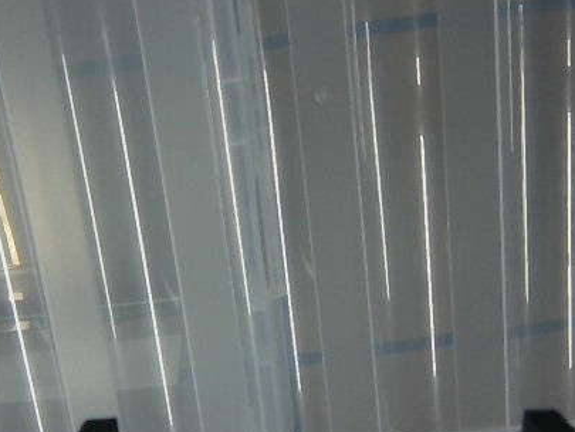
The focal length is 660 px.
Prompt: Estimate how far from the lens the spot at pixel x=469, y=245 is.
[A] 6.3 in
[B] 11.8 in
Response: [B] 11.8 in

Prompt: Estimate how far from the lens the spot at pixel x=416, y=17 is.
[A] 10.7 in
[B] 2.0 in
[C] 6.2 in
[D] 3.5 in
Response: [A] 10.7 in

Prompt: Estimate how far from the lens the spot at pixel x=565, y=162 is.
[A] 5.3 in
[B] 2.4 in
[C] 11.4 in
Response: [C] 11.4 in

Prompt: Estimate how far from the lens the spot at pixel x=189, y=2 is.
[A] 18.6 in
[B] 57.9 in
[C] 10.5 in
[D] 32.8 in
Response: [C] 10.5 in

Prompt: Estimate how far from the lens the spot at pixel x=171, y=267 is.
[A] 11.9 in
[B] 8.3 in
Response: [A] 11.9 in

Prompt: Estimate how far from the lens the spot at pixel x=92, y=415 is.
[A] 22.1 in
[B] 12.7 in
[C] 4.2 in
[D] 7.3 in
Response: [B] 12.7 in

